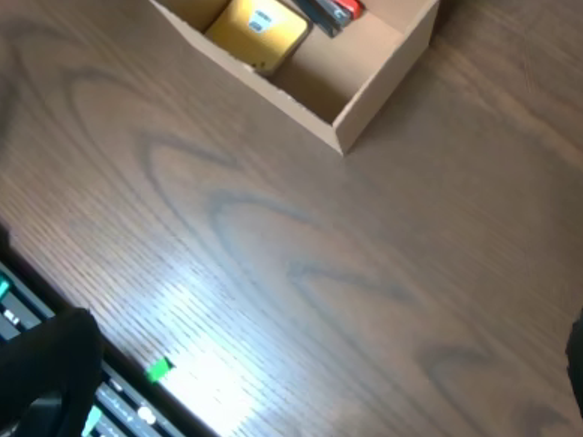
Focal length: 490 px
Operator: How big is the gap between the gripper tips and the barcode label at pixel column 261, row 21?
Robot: 41.7 centimeters.
